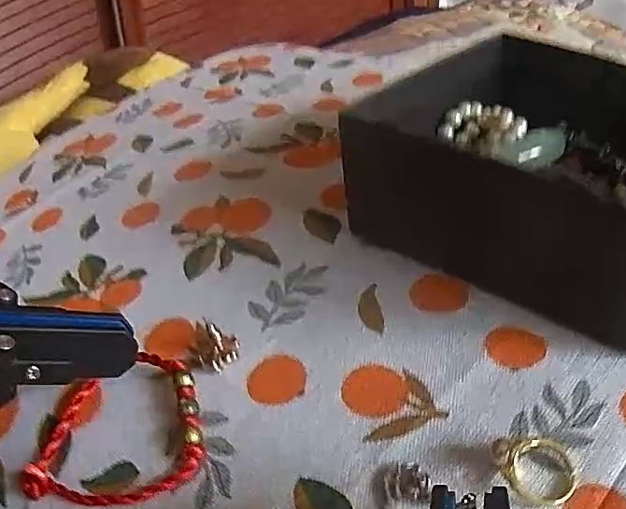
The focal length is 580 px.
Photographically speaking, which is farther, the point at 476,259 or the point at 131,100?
the point at 131,100

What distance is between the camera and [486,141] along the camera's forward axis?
24.2 centimetres

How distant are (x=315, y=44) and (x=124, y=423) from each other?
1.14 meters

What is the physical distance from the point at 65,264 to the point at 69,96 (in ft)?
1.32

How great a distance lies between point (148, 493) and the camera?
16.0cm

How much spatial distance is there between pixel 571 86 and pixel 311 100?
161 mm

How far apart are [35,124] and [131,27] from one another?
0.40 m

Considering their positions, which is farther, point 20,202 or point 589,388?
point 20,202

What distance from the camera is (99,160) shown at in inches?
13.54

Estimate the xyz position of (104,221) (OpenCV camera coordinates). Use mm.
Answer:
(-109, -20, 284)

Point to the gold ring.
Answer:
(540, 470)

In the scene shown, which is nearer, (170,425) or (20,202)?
(170,425)

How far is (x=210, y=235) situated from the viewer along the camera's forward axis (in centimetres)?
25.7

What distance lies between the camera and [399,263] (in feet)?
0.73

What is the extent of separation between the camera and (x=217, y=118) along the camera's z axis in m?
0.36

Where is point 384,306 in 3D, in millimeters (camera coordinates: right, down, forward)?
(26, 19, 204)

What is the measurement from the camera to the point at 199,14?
0.96 m

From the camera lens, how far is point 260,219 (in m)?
0.26
